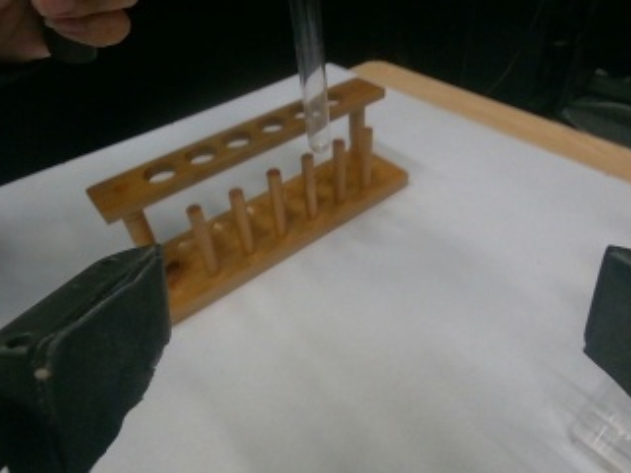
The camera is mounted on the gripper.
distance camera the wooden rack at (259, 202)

0.368 meters

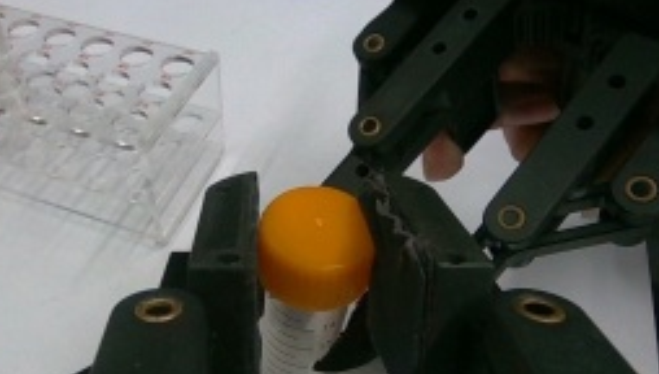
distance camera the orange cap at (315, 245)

0.087 meters

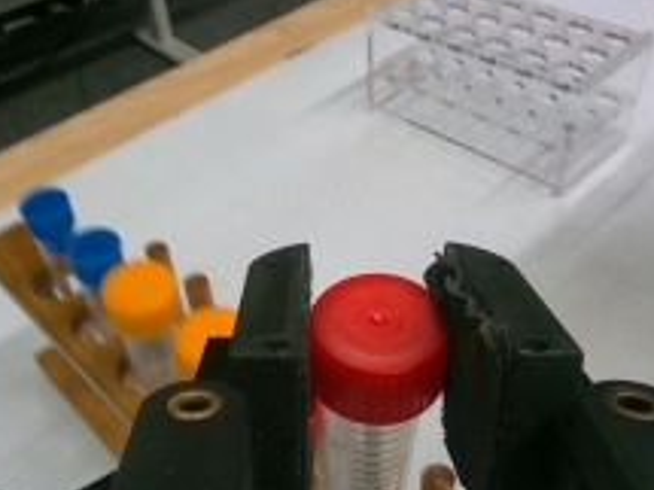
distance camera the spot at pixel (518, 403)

0.075 meters

